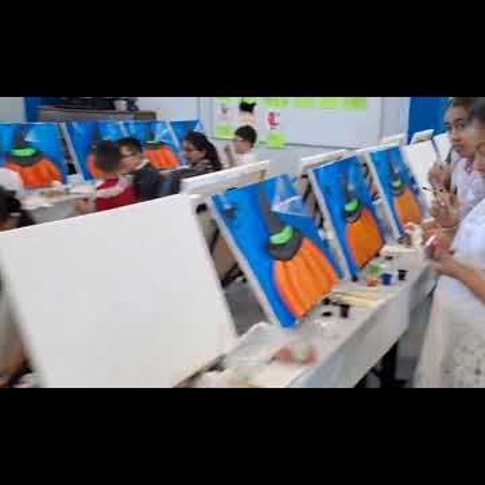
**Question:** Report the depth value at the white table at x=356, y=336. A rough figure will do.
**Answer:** approx. 2.7 m

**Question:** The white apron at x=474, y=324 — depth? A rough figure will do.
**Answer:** approx. 2.5 m

